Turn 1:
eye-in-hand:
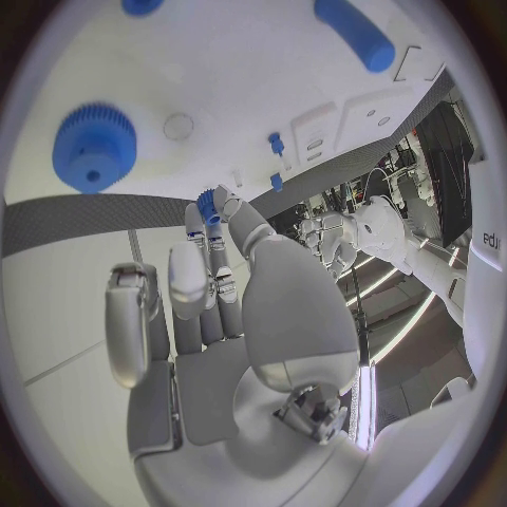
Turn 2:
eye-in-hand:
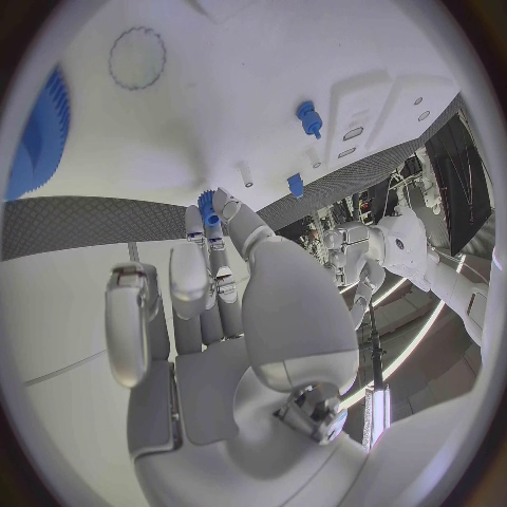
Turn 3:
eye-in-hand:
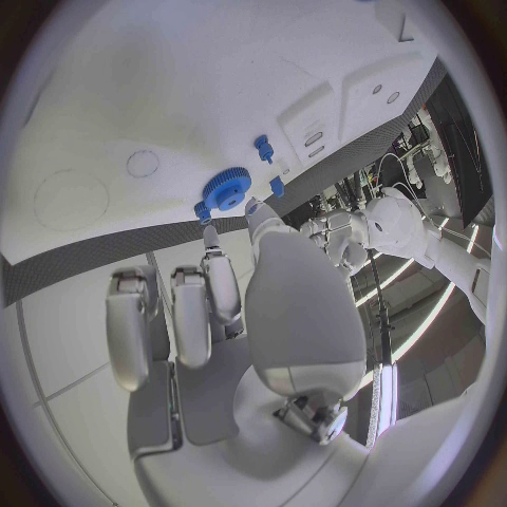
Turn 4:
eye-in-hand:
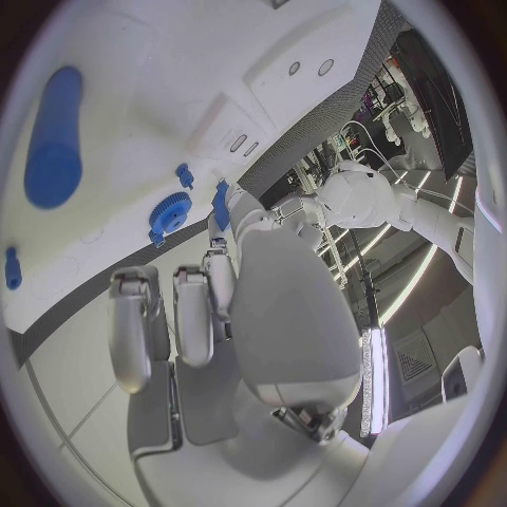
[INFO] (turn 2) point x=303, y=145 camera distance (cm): 12.4
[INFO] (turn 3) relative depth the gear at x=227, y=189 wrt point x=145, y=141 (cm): 9.1
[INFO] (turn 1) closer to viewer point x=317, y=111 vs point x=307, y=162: point x=317, y=111
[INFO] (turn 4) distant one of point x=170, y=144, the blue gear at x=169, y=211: blue gear at x=169, y=211
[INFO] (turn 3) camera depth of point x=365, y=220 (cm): 21.4
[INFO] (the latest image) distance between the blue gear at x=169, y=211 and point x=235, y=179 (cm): 15.3
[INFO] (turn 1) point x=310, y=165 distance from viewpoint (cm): 25.1
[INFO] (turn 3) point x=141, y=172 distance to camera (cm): 8.4
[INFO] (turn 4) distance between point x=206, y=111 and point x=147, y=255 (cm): 27.5
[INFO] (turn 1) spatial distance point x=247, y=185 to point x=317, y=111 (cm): 16.0
